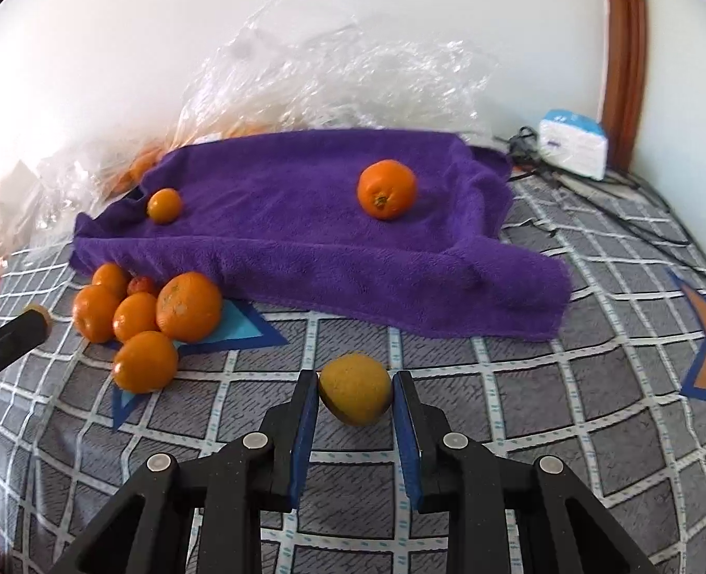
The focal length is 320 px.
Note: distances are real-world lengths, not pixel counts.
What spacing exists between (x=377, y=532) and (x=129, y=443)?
4.87 inches

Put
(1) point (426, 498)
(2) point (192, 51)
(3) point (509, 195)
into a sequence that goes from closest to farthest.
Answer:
(1) point (426, 498)
(3) point (509, 195)
(2) point (192, 51)

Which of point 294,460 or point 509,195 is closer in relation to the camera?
point 294,460

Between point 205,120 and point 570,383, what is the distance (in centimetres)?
49.0

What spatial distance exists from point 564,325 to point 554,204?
0.148 metres

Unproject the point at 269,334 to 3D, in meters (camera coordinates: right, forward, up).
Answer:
(-0.045, 0.167, -0.025)

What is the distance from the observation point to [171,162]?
0.318 metres

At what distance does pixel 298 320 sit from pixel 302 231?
81mm

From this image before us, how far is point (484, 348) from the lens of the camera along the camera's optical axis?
0.146 m

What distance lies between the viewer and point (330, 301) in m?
0.168

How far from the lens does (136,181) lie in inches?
15.06

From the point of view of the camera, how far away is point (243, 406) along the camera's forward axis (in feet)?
0.447

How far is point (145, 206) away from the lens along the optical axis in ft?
0.895

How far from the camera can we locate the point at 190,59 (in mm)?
361

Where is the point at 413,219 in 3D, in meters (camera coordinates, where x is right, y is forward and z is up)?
(0.043, 0.225, 0.049)

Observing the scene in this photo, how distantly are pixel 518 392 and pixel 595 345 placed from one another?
0.055m

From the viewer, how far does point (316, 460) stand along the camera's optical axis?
0.380ft

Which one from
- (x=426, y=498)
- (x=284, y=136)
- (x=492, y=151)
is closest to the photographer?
(x=426, y=498)

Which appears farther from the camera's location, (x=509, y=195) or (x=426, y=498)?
(x=509, y=195)

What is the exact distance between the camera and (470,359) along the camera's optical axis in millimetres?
143

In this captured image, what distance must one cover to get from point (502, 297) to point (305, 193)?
0.629 ft

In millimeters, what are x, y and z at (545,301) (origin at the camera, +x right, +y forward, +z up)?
(93, 136, -6)

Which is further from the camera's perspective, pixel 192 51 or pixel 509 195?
pixel 192 51
